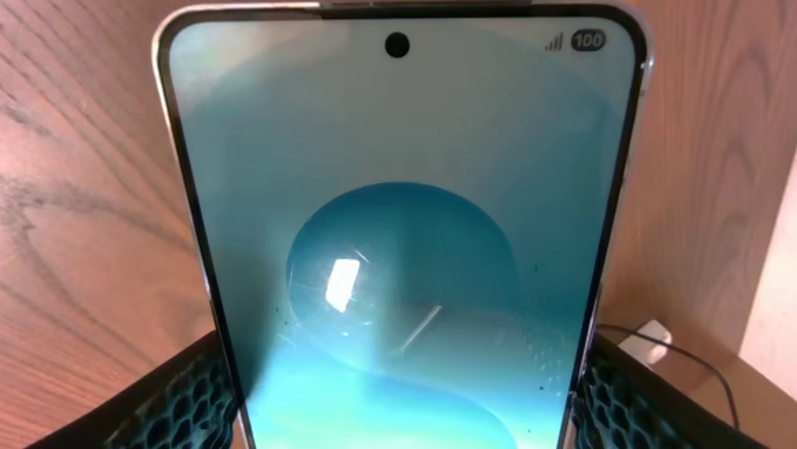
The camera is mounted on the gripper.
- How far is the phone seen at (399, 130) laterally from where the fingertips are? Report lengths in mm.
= right 1
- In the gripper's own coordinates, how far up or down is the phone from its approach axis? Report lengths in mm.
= up 51
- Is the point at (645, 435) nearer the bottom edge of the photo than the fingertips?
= yes
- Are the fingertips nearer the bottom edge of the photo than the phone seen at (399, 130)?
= yes
